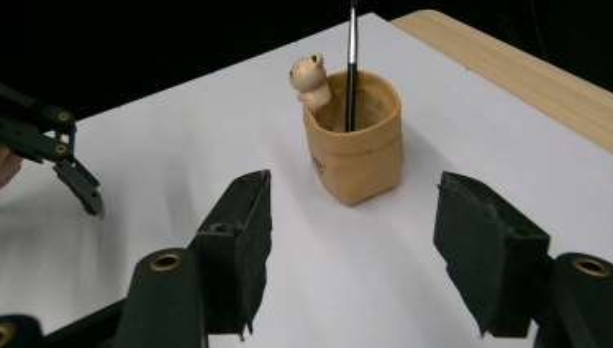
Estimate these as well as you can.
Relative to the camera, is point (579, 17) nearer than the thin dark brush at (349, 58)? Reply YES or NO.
NO
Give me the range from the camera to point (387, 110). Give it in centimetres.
approximately 27.0 cm
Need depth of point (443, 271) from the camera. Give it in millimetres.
approximately 232 mm
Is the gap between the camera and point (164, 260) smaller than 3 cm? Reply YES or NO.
NO
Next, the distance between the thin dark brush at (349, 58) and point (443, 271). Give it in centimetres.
approximately 16.2 cm
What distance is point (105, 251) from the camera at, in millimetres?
approximately 305 mm
